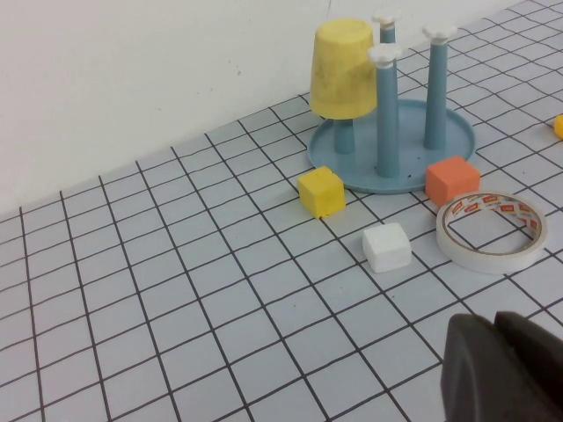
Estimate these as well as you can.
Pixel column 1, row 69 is 6.2 inches above the table.
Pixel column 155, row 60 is 4.5 inches above the table.
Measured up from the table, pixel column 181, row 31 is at 5.4 inches.
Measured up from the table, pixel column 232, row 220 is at 0.0 inches.
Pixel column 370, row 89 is 3.7 inches above the table.
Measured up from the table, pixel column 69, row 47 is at 6.2 inches.
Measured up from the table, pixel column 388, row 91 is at 4.2 inches.
